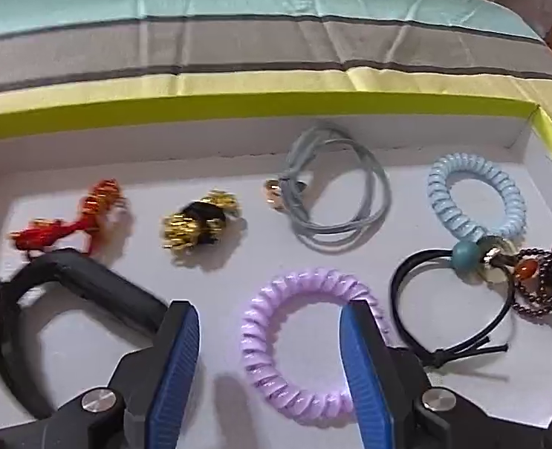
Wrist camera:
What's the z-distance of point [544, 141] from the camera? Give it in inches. About 8 inches.
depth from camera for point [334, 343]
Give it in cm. About 16 centimeters.
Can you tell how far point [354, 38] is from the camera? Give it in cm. About 27 centimeters.
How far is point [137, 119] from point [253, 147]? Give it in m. About 0.05 meters.
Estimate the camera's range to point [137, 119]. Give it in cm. About 17 centimeters.
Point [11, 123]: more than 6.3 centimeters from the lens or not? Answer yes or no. Yes.
